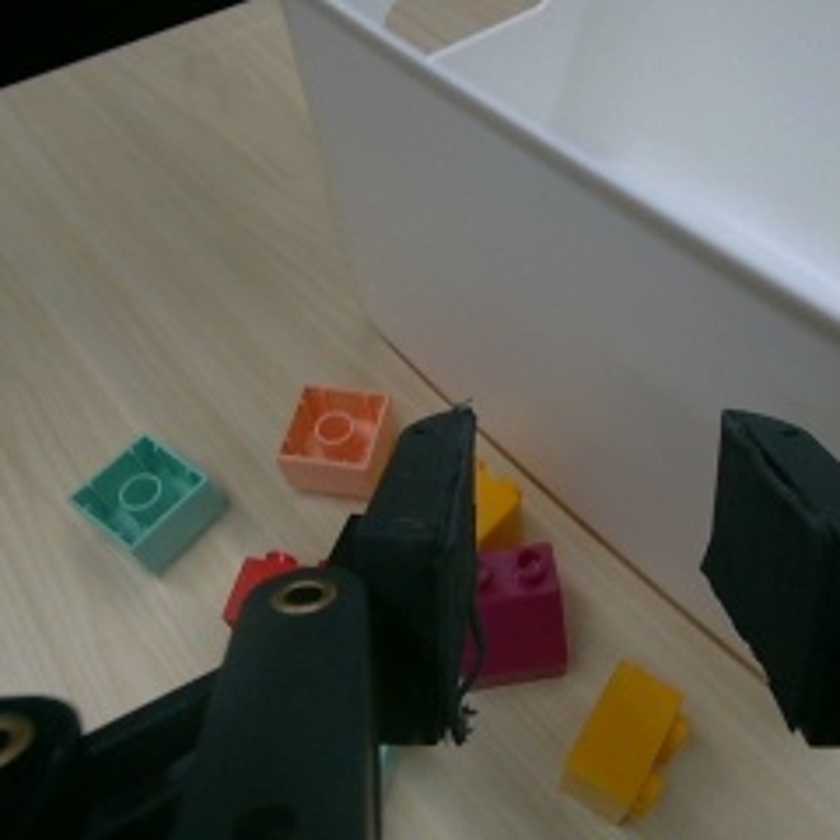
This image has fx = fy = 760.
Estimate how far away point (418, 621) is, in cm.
7.2
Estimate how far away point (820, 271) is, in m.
0.32
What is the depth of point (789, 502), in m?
0.08
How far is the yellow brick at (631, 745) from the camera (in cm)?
20.0
